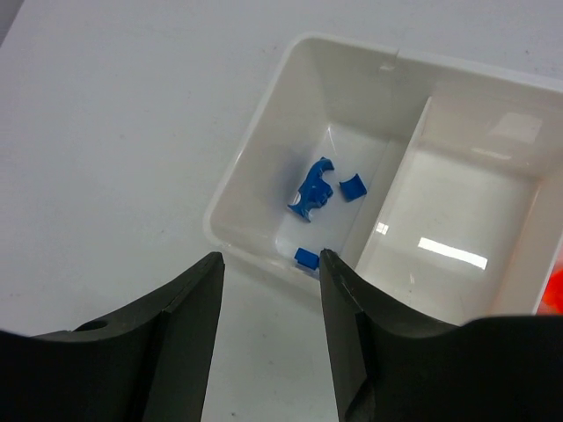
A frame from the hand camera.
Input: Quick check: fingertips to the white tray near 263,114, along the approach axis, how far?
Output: 99 millimetres in the pointing direction.
